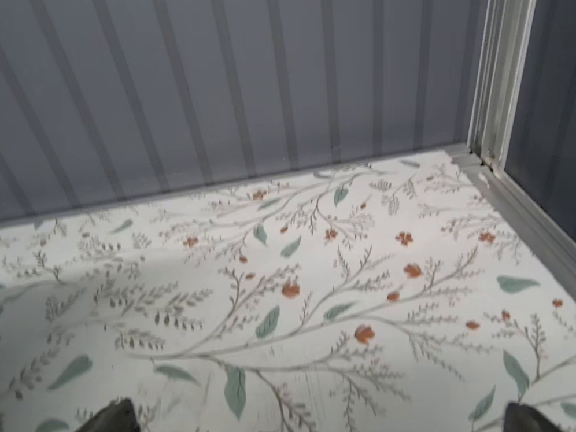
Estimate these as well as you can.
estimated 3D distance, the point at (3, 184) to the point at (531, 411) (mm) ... 567
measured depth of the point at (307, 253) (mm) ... 364
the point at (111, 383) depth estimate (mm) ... 293
